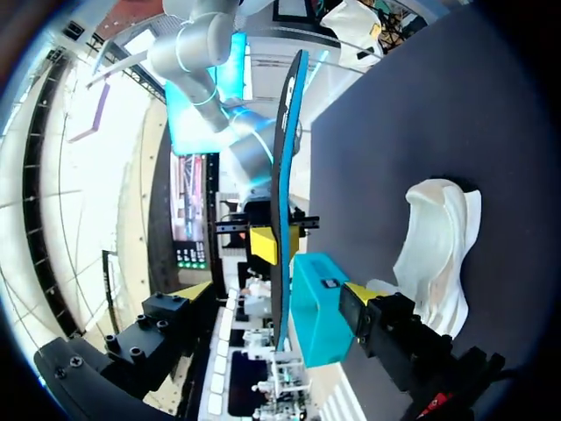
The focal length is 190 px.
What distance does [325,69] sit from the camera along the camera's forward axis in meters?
2.42

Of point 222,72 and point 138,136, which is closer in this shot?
point 222,72

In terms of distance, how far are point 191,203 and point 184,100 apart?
226.75 inches

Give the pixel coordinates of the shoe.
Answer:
(439, 250)

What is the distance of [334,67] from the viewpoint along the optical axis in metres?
2.10

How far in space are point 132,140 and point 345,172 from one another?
5.84 meters

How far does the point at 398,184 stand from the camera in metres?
0.34

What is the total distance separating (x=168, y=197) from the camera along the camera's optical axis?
233.83 inches

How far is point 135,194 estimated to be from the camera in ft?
13.91

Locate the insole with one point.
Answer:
(280, 211)

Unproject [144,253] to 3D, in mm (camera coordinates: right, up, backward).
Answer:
(-4179, -1209, -4559)

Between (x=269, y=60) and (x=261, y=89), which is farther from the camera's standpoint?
(x=261, y=89)

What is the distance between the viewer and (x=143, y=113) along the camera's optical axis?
3.84m

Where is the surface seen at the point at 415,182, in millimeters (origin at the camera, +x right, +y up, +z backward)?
(262, 62, -284)

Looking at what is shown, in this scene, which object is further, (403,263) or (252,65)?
(252,65)

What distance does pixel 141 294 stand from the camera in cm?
442.5

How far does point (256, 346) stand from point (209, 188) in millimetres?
5683

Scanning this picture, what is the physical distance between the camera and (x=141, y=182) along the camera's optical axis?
434.8 centimetres

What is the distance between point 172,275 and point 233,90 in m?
7.03
